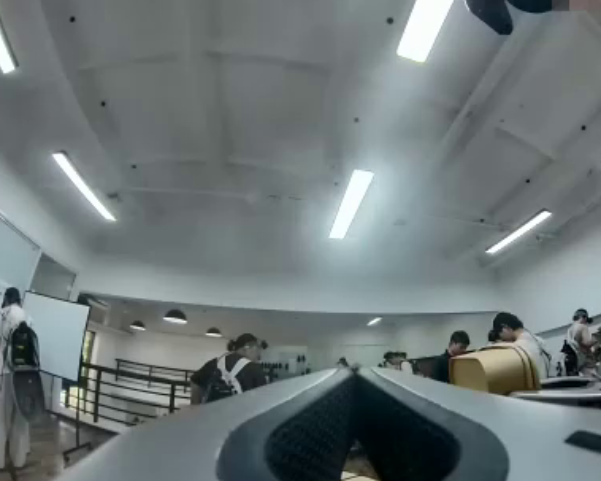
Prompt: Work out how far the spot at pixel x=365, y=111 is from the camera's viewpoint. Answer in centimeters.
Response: 245.1 cm

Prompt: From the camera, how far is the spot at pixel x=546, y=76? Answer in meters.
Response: 1.406 m

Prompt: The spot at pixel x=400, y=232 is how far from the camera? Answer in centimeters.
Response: 412.1 cm

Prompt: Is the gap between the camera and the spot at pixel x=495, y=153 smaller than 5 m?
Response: Yep

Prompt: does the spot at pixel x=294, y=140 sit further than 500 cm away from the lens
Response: Nope

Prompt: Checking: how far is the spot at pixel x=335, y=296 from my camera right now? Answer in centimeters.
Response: 399.0 cm

